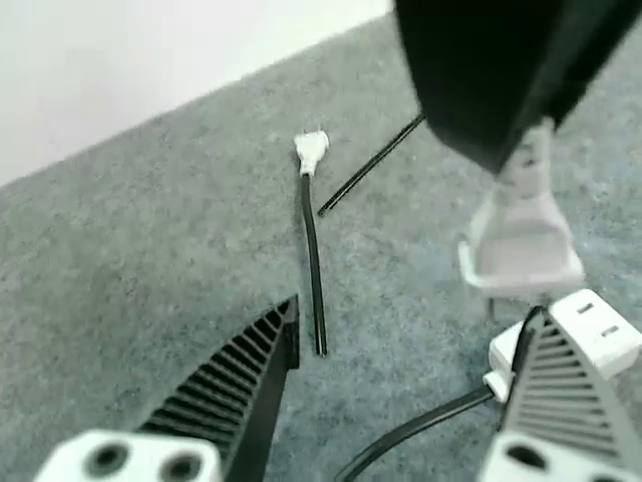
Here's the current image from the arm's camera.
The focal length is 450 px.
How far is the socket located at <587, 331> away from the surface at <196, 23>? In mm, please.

373 millimetres

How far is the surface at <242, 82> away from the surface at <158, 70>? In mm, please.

73 millimetres

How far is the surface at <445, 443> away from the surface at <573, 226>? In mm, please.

125 millimetres

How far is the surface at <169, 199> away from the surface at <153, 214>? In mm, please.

16 millimetres

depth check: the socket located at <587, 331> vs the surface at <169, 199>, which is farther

the surface at <169, 199>

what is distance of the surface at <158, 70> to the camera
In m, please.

0.403 metres

